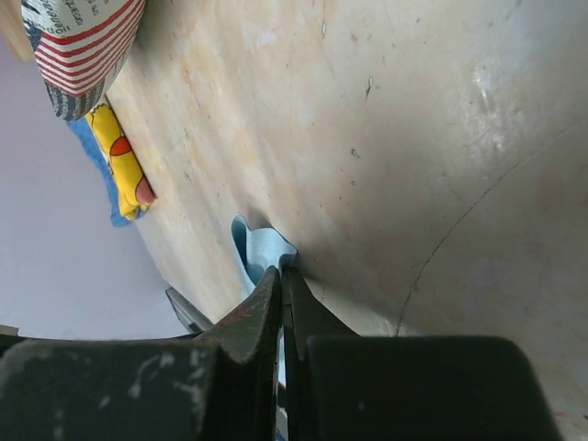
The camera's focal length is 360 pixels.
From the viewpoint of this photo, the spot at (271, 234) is 15.2 cm away.
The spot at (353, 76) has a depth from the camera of 8.0 cm.
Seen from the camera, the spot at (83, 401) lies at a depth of 3.0 cm.
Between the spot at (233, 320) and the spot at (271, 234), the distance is 6.7 cm.
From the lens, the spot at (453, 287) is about 8.3 cm away.
